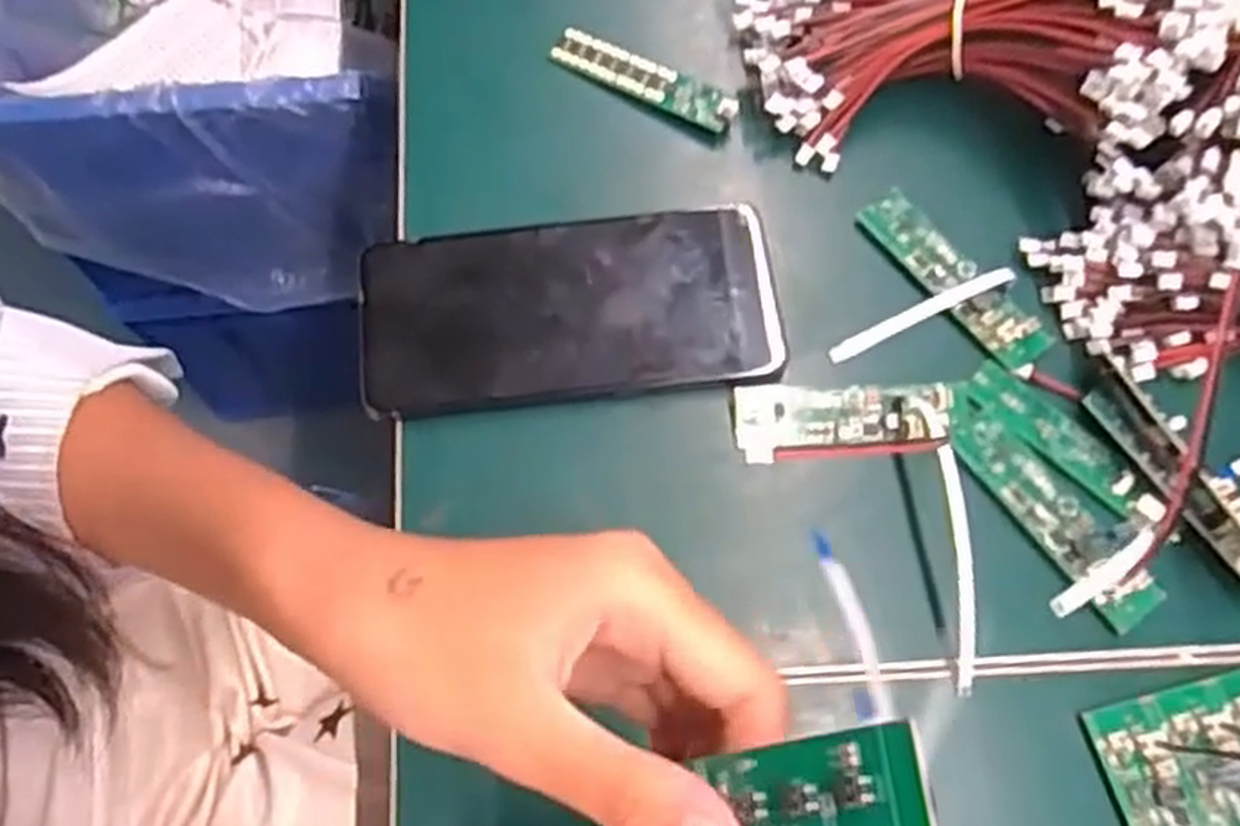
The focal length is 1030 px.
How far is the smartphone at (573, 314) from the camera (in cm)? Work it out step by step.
Edge pixels: (360, 333), (776, 290)
Actual span across the line of sight ≈ 15.6 cm
Apparent span = sqrt((776 - 360)^2 + (333 - 290)^2) = 418 px
Depth = focal length * actual span / apparent span = 1030 * 15.6 / 418 = 38.4 cm
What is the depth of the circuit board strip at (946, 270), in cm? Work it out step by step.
Edge pixels: (870, 203), (1038, 361)
Actual span across the line of sight ≈ 8.8 cm
Apparent span = sqrt((1038 - 870)^2 + (361 - 203)^2) = 231 px
Depth = focal length * actual span / apparent span = 1030 * 8.8 / 231 = 39.2 cm
